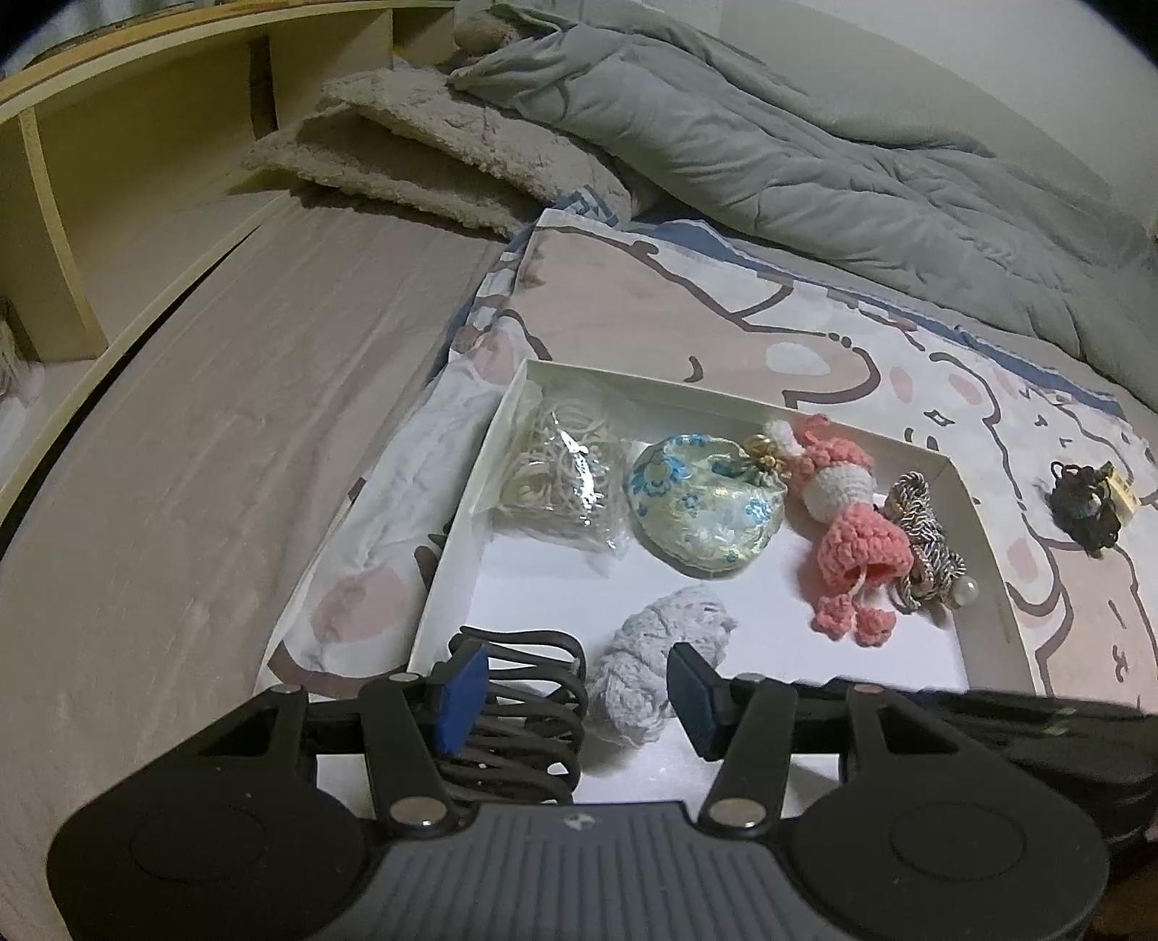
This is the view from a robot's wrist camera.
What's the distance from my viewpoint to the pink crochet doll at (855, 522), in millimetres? ~272 millimetres
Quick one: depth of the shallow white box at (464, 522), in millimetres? ~242 millimetres
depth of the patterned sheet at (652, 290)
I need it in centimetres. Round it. ~46 centimetres
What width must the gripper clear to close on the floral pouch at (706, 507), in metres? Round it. ~0.09 metres
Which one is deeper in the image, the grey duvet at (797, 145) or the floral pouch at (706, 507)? The grey duvet
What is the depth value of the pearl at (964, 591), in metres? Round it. ~0.27 metres
